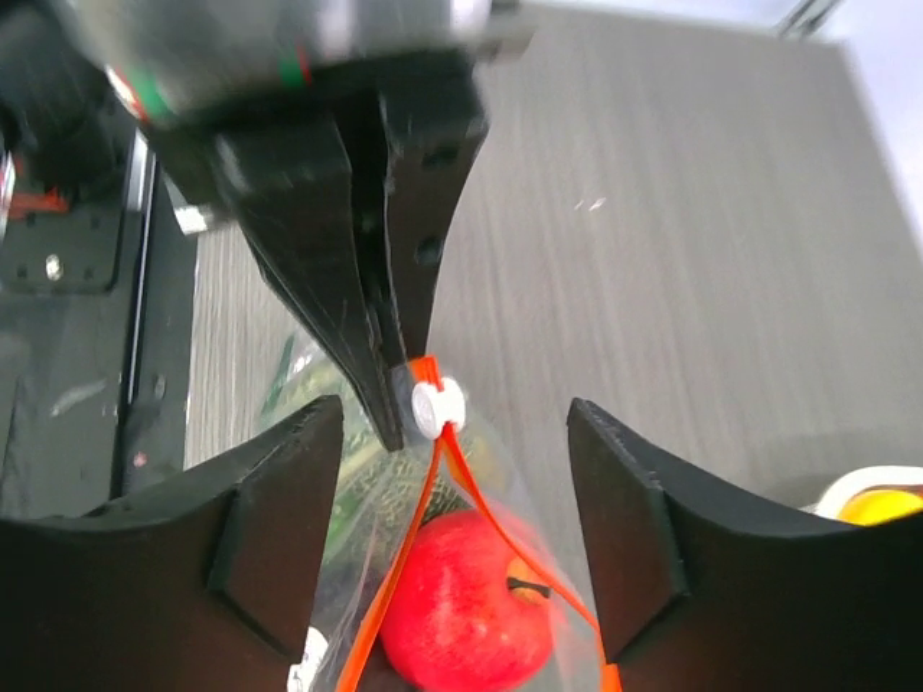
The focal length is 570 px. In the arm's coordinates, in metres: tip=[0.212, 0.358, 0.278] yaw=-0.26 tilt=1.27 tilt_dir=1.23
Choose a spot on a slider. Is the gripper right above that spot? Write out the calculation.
Slider: at (433, 404)
Going straight down, the gripper lands at: (449, 418)
Error right in the picture ≈ -0.005 m
Error up in the picture ≈ 0.003 m
Picture right, in the arm's axes = (cos(yaw), sin(yaw)) = (cos(-0.26), sin(-0.26)) = (0.966, -0.257)
Picture up, in the arm's axes = (-sin(yaw), cos(yaw)) = (0.257, 0.966)
Move = error right · picture right + error up · picture up = -0.005 · (0.966, -0.257) + 0.003 · (0.257, 0.966) = (-0.004, 0.004) m
Goal = tip + move = (0.212, 0.358) + (-0.004, 0.004) = (0.208, 0.362) m
Length of the move = √((-0.004)² + 0.004²) = 0.006 m
Lined up (within 0.02 m)? 0.006 < 0.02, so yes
